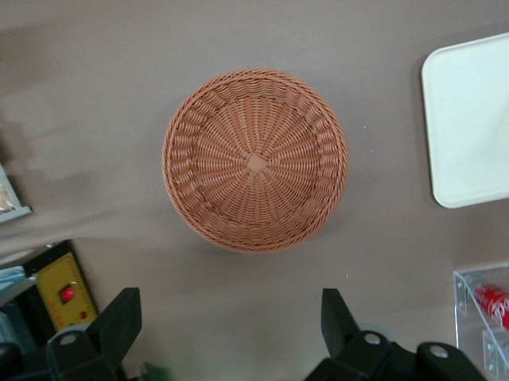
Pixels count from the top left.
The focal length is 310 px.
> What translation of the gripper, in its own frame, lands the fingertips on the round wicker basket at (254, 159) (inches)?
Shift 0.4 in right, 2.0 in up and 15.0 in forward.
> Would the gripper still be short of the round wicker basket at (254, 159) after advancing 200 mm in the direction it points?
Yes
